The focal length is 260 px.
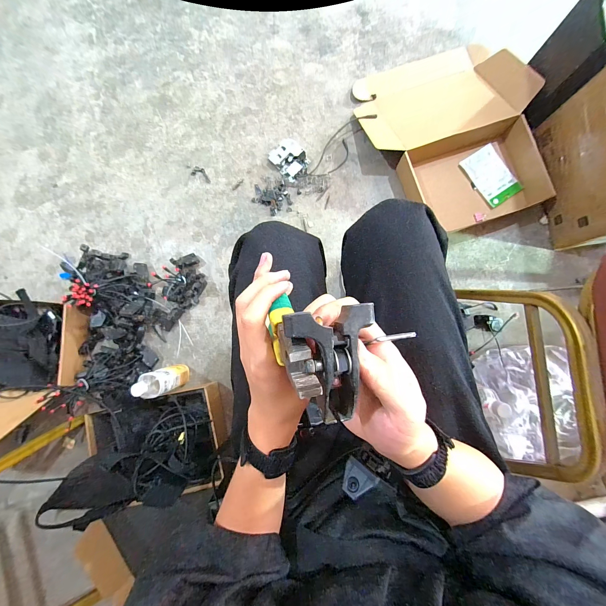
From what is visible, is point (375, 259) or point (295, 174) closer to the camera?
point (375, 259)

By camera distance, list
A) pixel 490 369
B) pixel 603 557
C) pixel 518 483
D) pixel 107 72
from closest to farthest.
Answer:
pixel 603 557 → pixel 518 483 → pixel 490 369 → pixel 107 72

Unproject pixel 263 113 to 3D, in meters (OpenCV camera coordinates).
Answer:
(-0.132, -0.629, 0.872)

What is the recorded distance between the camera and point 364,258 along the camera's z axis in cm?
32.7

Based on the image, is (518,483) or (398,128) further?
(398,128)

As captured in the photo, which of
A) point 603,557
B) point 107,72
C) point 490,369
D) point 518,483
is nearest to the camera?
point 603,557

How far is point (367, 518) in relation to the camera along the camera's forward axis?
1.014 feet

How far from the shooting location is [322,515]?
32.0 centimetres

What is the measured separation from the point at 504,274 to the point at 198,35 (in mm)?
1315

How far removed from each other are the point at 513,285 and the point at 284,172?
2.681ft

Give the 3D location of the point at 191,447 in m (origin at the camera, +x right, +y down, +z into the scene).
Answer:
(-0.298, 0.386, 0.700)

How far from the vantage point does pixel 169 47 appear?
2.993 ft

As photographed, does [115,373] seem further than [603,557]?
Yes

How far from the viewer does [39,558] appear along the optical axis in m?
0.81

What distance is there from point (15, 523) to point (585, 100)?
2.03 metres

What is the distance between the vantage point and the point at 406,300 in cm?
31.0

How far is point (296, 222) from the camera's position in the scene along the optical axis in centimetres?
85.1

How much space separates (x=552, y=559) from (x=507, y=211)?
36.53 inches

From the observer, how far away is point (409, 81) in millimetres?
872

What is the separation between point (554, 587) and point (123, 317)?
94.8 centimetres

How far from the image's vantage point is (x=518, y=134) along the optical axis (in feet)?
2.58

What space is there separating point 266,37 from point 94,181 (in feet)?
2.52

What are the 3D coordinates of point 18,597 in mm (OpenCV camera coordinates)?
(-877, 906, 808)
